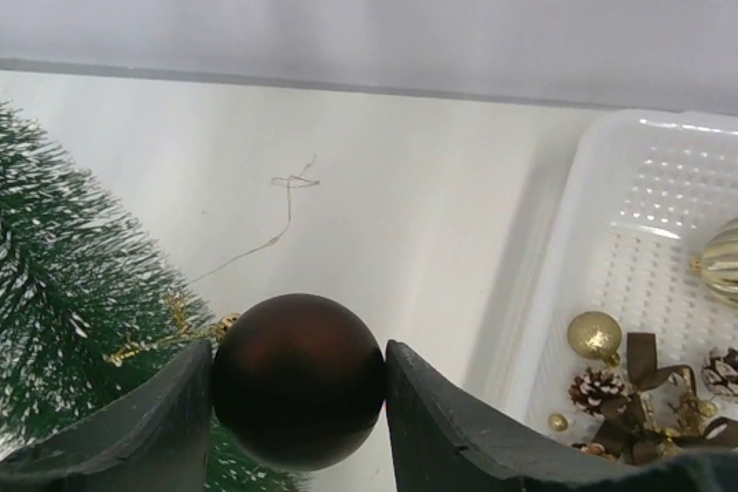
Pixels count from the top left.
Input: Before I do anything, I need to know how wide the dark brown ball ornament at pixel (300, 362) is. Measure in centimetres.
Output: The dark brown ball ornament at pixel (300, 362): about 4.6 centimetres.
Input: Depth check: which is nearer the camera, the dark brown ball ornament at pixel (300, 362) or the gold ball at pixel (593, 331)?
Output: The dark brown ball ornament is closest.
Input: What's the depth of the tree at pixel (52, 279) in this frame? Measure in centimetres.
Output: I'd say 16.8 centimetres.
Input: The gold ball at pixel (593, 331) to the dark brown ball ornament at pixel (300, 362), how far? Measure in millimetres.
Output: 351 millimetres
